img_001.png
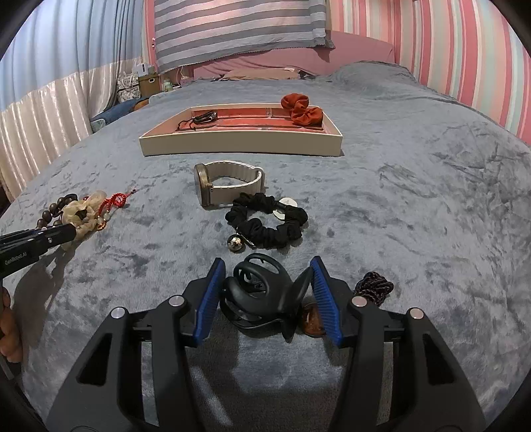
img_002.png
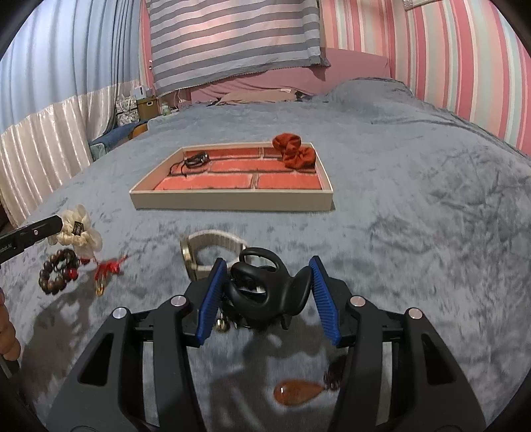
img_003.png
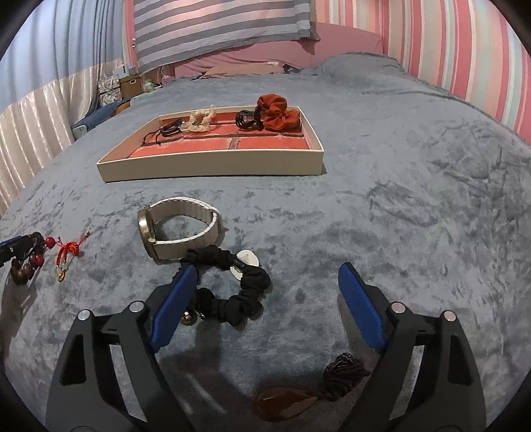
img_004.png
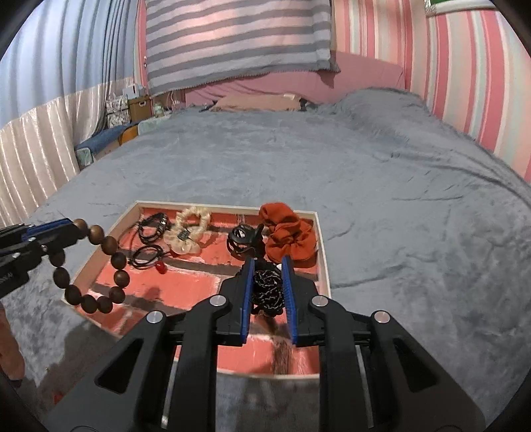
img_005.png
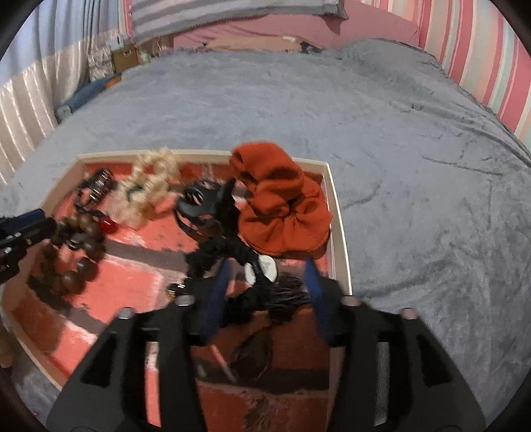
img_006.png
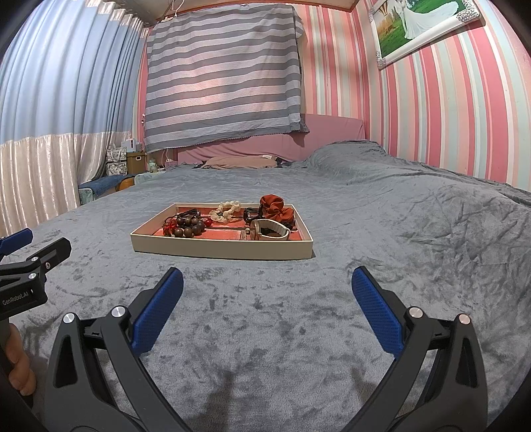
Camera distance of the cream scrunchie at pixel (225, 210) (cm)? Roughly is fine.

54

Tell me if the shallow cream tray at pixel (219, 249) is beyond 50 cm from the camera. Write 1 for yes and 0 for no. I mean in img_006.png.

0

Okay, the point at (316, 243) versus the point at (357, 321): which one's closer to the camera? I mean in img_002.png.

point at (357, 321)

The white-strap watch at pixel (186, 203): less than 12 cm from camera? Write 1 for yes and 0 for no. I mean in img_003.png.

0

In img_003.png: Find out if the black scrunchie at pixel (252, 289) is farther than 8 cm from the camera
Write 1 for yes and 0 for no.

1

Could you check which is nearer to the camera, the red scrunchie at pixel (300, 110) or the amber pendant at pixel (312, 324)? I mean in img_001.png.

amber pendant

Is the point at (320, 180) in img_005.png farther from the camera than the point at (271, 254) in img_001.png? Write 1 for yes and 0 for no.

1

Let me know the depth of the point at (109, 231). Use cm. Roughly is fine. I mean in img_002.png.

27

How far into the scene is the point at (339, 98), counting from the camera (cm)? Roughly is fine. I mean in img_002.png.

129

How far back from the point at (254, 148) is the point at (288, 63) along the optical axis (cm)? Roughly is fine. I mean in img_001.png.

124

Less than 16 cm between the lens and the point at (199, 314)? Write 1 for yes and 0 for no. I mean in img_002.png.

1

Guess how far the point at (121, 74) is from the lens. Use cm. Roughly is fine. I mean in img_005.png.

118

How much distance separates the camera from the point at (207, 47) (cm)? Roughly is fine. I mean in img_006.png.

164

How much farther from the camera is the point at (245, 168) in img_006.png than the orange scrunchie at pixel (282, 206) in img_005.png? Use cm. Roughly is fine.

151

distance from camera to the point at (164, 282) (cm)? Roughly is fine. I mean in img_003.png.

14

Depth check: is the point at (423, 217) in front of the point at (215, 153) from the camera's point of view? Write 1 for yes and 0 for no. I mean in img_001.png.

1

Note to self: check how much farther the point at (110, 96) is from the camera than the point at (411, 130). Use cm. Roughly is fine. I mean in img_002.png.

95

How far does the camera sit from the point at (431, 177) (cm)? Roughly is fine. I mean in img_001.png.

24

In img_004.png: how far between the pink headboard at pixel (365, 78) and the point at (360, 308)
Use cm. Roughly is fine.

182

